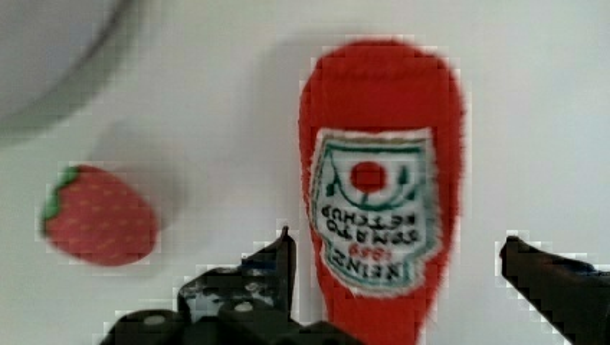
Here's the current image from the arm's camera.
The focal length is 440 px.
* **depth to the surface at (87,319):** 0.212 m.
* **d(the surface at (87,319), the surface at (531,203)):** 0.215 m.
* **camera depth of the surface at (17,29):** 0.198 m.
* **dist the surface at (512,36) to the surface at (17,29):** 0.224 m.
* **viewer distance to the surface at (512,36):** 0.204 m.
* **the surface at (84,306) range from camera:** 0.211 m.
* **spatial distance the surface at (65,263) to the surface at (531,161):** 0.223 m.
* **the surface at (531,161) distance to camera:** 0.204 m.
